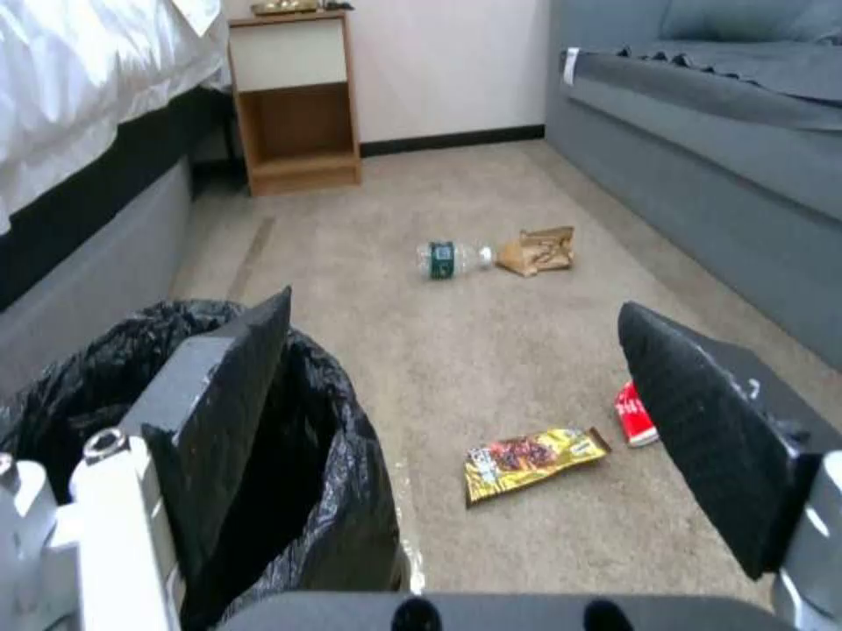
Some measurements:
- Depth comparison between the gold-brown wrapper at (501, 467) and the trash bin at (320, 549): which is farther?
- The gold-brown wrapper
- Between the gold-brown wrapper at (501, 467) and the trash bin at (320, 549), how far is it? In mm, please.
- Approx. 422 millimetres
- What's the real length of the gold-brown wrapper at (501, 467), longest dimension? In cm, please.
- Approx. 19.6 centimetres
